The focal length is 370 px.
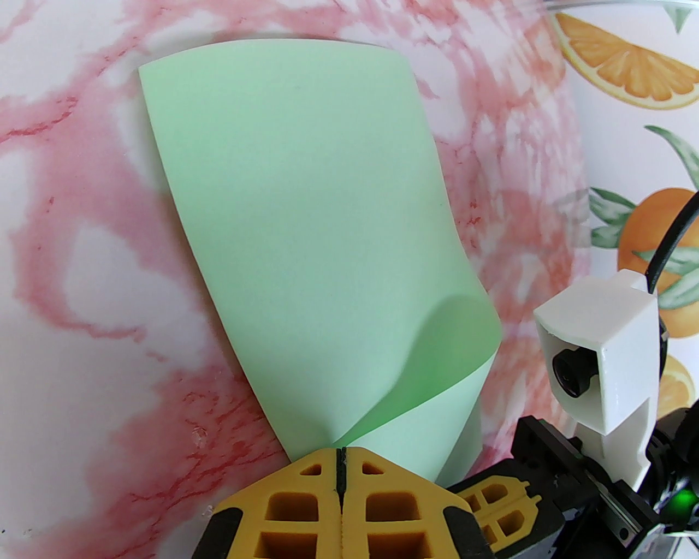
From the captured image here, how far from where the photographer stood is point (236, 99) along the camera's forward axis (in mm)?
69

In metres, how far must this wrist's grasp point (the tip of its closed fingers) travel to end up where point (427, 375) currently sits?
0.043

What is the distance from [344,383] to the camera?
9.5 centimetres

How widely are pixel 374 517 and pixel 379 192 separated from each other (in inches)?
3.32

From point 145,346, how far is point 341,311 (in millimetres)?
49

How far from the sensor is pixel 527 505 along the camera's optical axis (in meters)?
0.107

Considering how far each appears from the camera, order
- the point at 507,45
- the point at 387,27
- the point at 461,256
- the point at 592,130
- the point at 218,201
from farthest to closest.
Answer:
1. the point at 592,130
2. the point at 507,45
3. the point at 461,256
4. the point at 387,27
5. the point at 218,201

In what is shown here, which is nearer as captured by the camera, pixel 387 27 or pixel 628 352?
pixel 628 352

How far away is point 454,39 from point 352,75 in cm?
9.2

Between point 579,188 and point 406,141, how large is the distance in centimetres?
43.0

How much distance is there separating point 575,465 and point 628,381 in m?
0.058

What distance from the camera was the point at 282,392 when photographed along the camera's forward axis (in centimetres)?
8.3

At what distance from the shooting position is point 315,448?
89 millimetres

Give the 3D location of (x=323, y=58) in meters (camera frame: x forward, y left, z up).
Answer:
(0.083, 0.004, 0.059)

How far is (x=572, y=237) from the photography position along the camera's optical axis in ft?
1.107

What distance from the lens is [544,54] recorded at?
30.4 centimetres

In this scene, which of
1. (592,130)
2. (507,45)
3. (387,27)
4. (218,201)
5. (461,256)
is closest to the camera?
(218,201)

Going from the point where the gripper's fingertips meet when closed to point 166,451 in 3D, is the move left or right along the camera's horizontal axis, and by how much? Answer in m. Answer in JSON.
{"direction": "left", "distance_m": 0.030}

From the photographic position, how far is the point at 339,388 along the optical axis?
0.094 m

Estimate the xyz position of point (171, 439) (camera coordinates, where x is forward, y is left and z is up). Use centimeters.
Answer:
(6.4, 3.4, -3.2)

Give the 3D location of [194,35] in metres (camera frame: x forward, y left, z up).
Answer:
(0.061, 0.031, 0.053)

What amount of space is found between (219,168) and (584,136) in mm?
668

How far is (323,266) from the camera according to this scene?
0.088 meters

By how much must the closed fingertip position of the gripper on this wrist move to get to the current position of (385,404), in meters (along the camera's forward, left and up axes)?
(0.012, -0.019, 0.009)

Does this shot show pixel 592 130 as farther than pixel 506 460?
Yes

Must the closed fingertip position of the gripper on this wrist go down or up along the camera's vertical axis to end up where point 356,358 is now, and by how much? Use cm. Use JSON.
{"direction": "up", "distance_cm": 2.5}

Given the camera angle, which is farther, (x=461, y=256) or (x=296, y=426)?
(x=461, y=256)
